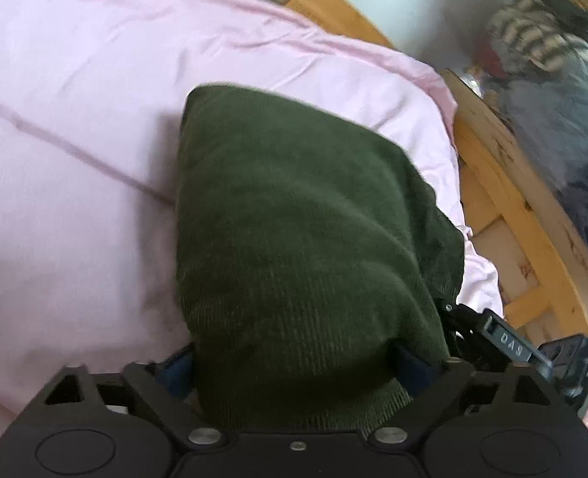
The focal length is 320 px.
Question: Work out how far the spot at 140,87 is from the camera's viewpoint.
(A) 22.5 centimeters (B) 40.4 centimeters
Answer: A

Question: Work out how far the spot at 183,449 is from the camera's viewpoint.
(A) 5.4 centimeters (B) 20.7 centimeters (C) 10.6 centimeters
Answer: A

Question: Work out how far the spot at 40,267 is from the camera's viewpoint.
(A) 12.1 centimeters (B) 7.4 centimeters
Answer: A

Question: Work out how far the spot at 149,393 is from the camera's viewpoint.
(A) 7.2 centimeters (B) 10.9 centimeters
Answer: A

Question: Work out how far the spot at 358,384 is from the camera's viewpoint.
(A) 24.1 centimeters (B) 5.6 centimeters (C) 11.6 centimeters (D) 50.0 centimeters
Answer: C

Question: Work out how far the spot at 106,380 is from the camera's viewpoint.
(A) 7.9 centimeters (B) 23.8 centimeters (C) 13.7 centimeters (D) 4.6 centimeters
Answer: A

